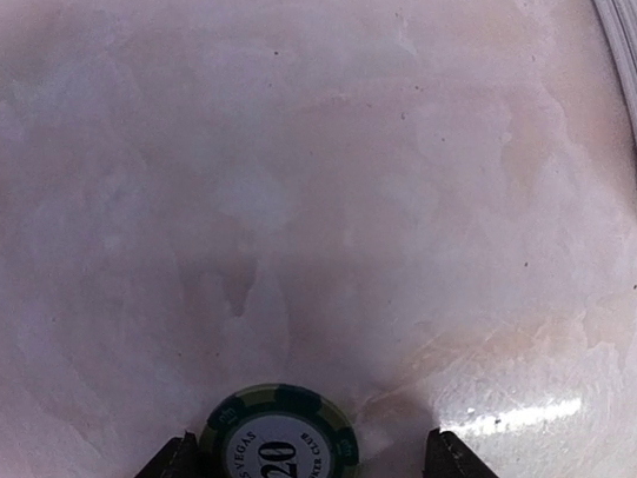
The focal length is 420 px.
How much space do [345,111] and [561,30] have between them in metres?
0.07

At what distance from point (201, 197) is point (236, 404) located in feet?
0.17

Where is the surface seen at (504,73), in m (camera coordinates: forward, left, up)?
(0.096, -0.049, 0.043)

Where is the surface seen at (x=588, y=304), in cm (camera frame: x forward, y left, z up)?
(9.6, -7.3, -1.7)

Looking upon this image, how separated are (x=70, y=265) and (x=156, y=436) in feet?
0.16

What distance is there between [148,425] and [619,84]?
0.540 feet

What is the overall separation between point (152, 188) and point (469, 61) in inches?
3.36

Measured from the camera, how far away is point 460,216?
95 millimetres

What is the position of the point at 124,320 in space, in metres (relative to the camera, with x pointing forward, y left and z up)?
(0.094, 0.048, -0.020)

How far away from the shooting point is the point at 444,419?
95 millimetres

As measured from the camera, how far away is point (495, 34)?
3.78 inches

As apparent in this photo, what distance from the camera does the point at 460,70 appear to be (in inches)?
3.77

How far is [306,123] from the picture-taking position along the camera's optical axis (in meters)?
0.10

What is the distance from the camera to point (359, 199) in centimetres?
9.5

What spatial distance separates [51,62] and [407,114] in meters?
0.10

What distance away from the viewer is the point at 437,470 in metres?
0.08

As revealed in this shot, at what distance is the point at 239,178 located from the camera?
9.5 cm

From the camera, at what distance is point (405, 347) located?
0.10 metres
